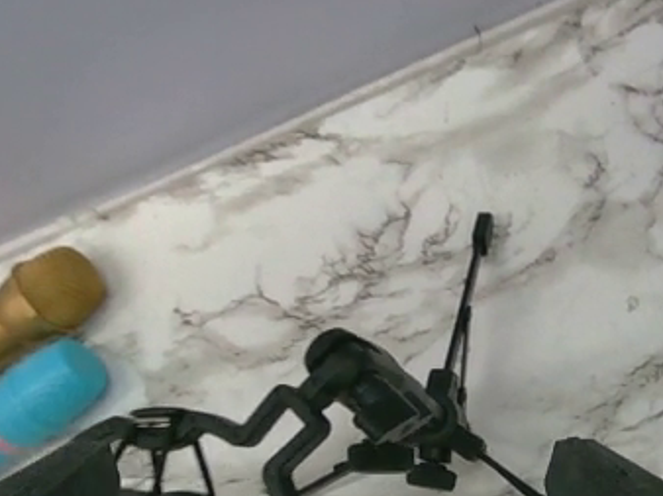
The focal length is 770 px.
What is the distance that the fingertips are from the microphone @ (50,295)?
33.2 cm.

